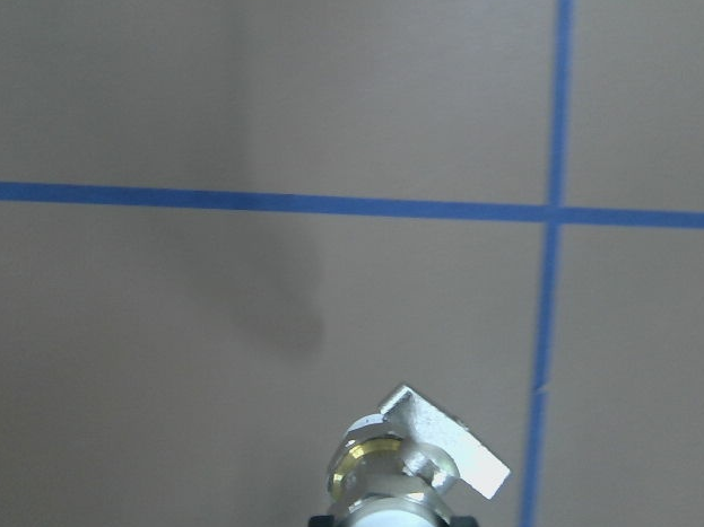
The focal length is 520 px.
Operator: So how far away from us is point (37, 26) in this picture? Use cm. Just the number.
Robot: 28.3
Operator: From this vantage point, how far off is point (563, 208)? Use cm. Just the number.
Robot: 31.3
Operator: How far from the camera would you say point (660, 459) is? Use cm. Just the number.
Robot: 32.7
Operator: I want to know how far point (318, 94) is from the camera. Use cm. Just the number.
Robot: 29.7
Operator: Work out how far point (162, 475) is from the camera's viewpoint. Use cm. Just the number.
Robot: 30.2
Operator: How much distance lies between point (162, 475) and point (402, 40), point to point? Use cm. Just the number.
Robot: 28.6
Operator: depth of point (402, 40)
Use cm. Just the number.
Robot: 30.0
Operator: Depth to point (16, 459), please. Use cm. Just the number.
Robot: 29.5
